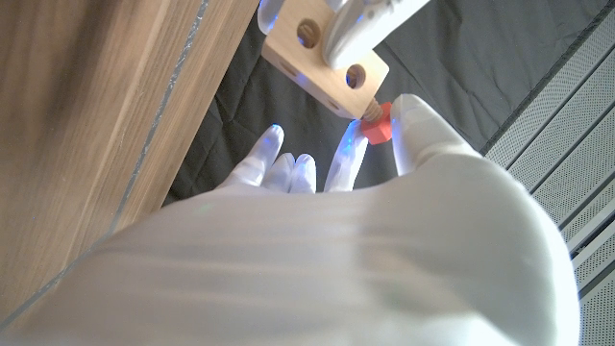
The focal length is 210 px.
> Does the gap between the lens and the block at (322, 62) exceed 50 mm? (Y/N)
Y
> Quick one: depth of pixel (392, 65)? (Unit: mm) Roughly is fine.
Pixel (392, 65) sits about 589 mm away.
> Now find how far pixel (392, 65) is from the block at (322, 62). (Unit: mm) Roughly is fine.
Somewhere around 585 mm.
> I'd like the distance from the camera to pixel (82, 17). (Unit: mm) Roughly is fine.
That's 137 mm.
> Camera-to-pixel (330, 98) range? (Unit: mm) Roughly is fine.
110 mm or so.
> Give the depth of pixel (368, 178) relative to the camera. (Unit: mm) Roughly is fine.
707 mm, roughly.
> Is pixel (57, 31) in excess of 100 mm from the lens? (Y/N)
Y
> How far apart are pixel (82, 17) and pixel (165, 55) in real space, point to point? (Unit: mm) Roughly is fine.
Somewhere around 116 mm.
